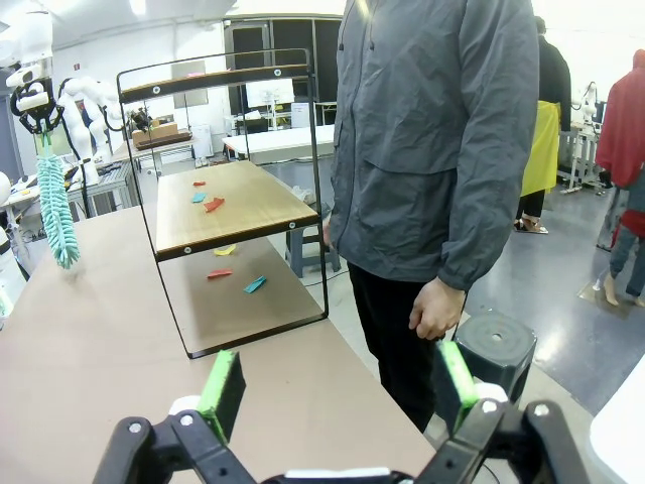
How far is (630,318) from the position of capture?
1.527m

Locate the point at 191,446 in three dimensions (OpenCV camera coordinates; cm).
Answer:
(-3.5, 5.2, 8.3)

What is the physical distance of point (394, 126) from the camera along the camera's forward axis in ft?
1.781

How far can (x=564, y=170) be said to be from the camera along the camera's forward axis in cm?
393.3

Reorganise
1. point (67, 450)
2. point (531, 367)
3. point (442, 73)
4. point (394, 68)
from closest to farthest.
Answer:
point (67, 450) < point (442, 73) < point (394, 68) < point (531, 367)

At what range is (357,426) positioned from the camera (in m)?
0.353

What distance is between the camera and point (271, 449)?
1.081 feet

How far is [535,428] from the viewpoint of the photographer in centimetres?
7.9

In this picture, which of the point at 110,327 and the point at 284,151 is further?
the point at 284,151

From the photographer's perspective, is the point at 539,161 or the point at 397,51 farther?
the point at 539,161

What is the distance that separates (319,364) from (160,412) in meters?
0.206

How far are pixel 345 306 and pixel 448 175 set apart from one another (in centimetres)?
155.1

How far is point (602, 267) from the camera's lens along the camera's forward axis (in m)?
2.039

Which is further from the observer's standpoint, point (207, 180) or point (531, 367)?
point (531, 367)

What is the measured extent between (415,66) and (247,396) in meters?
0.512

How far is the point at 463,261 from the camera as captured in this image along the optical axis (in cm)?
49.3

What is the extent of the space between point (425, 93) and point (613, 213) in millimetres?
2586

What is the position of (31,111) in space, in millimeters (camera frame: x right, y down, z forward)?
(-704, -338, 621)

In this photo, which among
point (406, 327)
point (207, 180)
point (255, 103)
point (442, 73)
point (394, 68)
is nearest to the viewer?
point (442, 73)

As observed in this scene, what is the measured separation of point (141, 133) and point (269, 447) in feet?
8.304

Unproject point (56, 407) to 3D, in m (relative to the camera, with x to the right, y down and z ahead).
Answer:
(-0.354, 0.207, 0.355)

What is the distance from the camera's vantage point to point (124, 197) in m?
2.300

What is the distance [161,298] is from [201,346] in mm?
163
